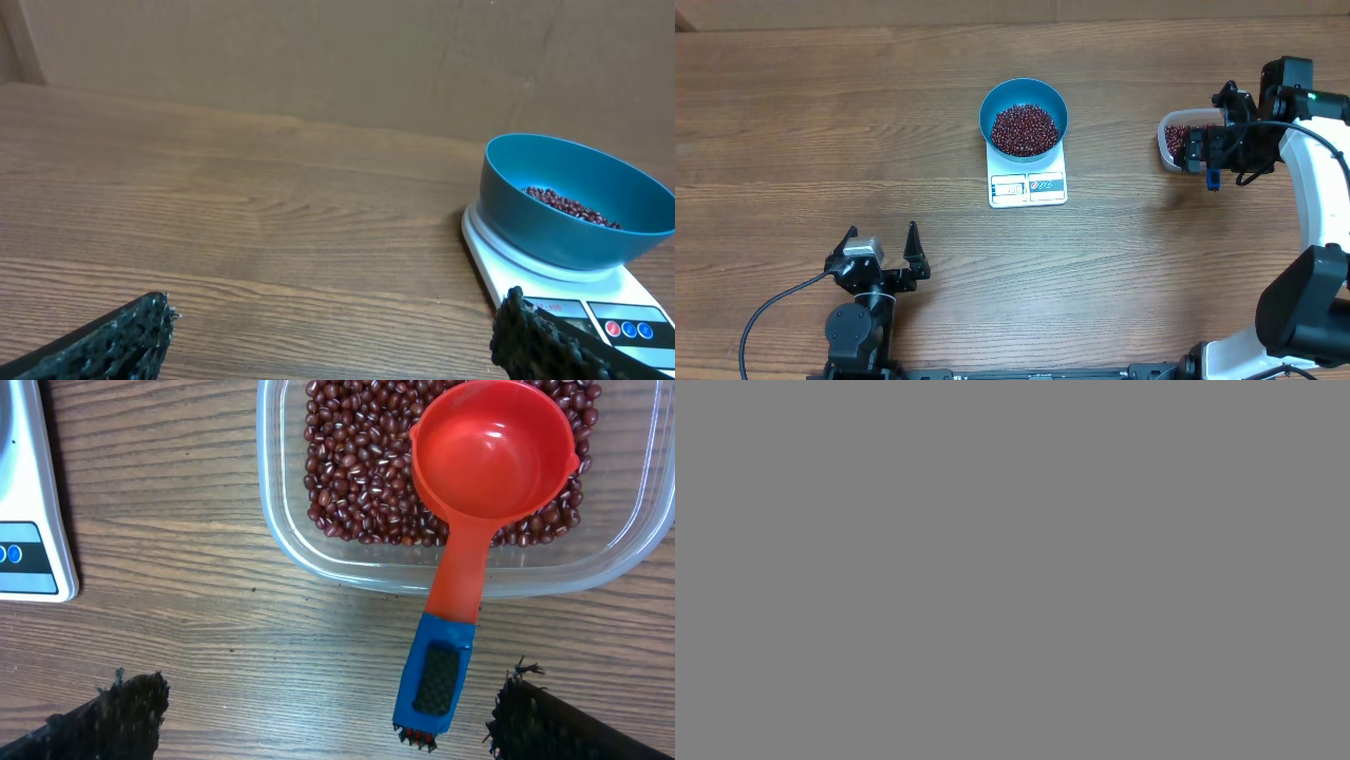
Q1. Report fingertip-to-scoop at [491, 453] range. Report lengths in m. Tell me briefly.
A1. The fingertips are 0.131 meters from the scoop at [491, 453].

